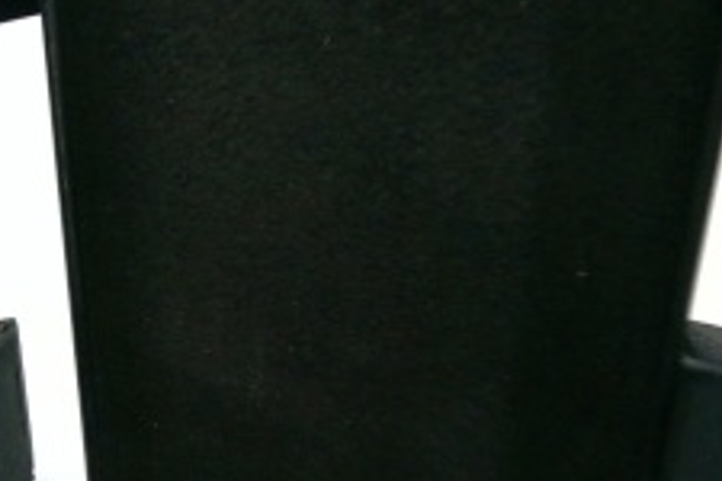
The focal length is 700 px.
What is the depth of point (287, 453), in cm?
8.4
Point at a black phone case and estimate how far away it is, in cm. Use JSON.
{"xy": [393, 110], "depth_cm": 7.0}
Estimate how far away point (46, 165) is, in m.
0.301
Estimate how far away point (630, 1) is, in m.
0.064
